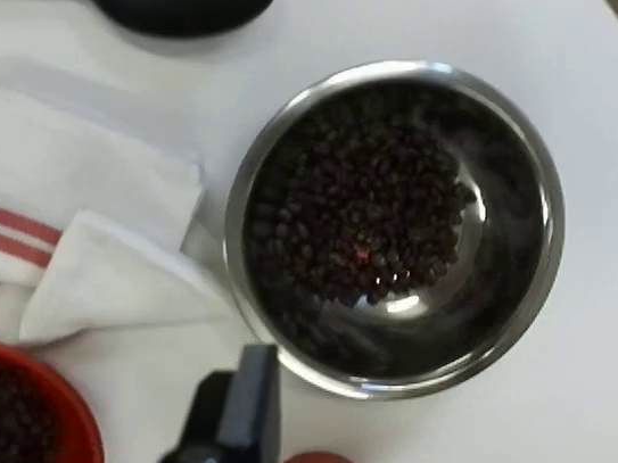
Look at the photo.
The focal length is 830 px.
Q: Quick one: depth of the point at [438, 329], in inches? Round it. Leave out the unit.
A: 21
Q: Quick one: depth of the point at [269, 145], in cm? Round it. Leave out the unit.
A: 45
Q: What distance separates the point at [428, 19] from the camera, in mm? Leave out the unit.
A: 528
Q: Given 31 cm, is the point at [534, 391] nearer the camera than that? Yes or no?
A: no
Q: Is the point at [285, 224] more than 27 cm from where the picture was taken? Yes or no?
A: yes
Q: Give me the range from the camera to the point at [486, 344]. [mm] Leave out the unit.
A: 495
